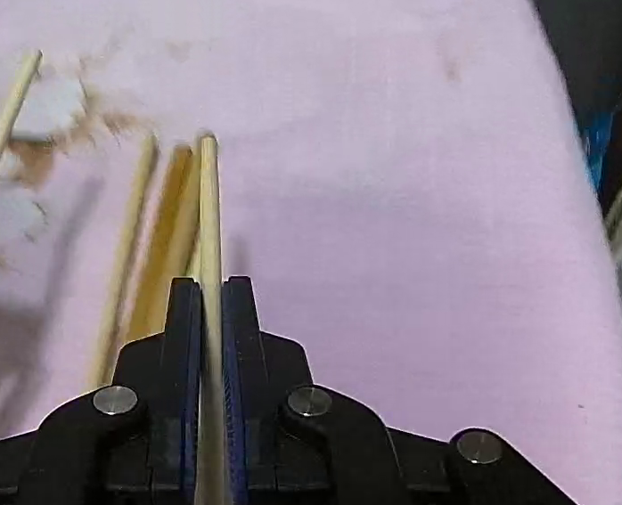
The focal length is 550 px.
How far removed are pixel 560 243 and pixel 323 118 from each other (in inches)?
4.33

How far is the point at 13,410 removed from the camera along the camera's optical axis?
13.9 centimetres

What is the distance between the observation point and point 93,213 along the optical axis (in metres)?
0.19

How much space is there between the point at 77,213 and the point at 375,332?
0.12 metres

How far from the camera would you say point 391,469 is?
74 millimetres

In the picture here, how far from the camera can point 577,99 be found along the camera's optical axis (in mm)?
1095

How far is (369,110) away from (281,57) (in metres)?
0.06

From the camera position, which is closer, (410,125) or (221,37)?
(410,125)

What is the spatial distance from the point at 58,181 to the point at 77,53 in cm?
9.5

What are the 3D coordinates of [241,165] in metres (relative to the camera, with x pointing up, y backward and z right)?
(0.033, -0.207, -0.027)

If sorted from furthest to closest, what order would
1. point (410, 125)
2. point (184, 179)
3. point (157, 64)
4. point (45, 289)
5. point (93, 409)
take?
point (157, 64) → point (410, 125) → point (184, 179) → point (45, 289) → point (93, 409)

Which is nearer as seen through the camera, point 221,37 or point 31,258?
point 31,258

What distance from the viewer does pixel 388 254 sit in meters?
0.18

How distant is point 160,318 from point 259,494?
93 millimetres

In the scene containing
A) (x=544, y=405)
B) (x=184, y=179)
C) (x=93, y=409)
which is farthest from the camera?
(x=184, y=179)

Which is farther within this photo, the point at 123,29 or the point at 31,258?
the point at 123,29

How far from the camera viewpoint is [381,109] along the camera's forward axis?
0.754 feet

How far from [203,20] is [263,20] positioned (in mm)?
33

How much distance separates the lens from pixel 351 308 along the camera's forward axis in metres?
0.17

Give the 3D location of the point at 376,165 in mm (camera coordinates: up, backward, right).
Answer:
(32, -207, 25)

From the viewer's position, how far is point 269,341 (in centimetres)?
10.1

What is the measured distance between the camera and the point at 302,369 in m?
0.10

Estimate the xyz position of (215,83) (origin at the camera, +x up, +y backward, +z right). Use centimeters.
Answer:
(7.8, -24.2, -4.3)
